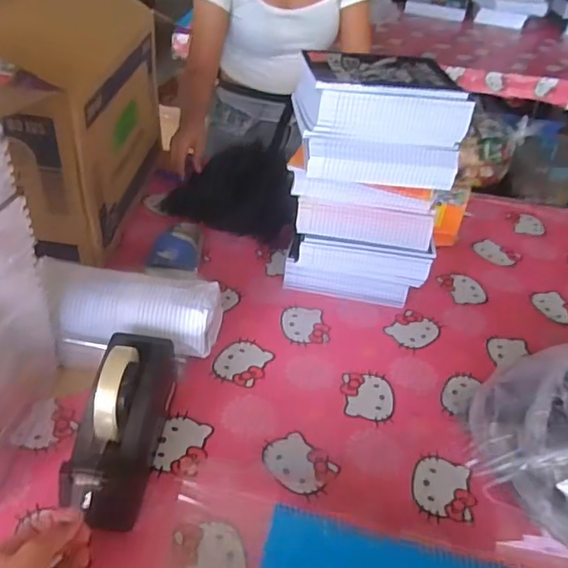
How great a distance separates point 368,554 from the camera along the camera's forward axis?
1.773 feet

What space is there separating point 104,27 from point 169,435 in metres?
0.64

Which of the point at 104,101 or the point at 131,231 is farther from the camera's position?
the point at 131,231

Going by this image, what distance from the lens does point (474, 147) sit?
2.32 m

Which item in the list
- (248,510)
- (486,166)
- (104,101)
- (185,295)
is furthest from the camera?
(486,166)

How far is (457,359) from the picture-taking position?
0.84 metres

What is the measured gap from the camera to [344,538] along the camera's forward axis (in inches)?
21.72

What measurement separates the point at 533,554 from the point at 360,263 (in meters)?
0.45

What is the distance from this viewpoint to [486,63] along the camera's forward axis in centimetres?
213.5

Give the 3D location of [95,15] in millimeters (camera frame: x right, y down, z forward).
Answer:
(-302, -430, 891)

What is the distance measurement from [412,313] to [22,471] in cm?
60.5

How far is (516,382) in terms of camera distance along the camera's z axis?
2.263 feet

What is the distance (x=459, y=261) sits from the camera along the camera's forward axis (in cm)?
104.8

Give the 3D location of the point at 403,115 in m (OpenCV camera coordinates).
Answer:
(0.154, -0.217, 0.718)

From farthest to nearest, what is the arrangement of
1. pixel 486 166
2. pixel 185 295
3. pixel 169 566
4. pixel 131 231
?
pixel 486 166 > pixel 131 231 > pixel 185 295 > pixel 169 566

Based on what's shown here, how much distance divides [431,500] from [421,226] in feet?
1.26

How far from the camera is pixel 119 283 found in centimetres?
76.1

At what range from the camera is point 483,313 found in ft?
3.07

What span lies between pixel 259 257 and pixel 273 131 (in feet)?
1.86

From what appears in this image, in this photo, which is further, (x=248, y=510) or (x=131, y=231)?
(x=131, y=231)

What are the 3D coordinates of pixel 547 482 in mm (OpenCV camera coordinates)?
(291, 220, 616)

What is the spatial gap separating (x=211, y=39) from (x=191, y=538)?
43.85 inches

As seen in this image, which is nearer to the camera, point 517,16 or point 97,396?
point 97,396
